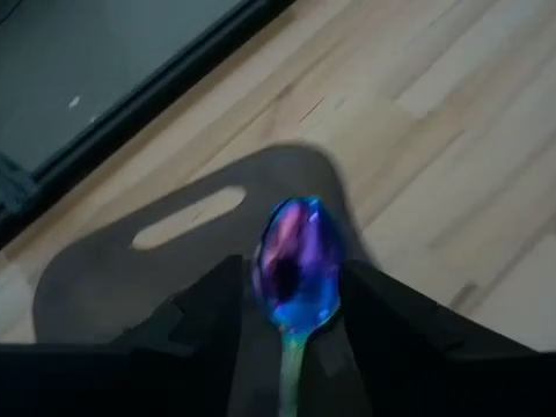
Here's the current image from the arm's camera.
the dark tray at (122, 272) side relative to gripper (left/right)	left
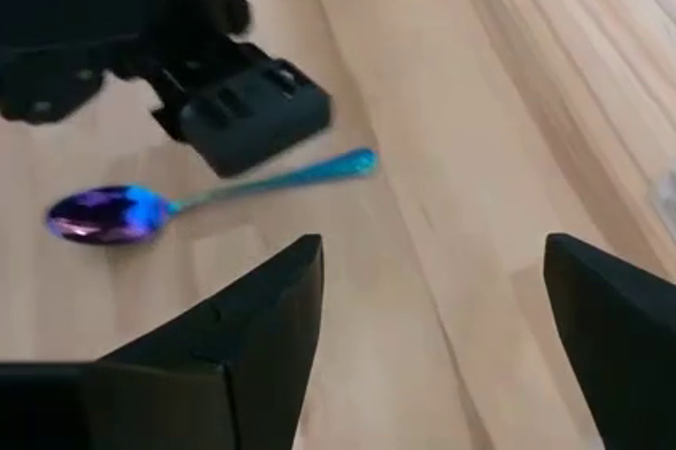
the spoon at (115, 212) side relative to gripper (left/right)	left
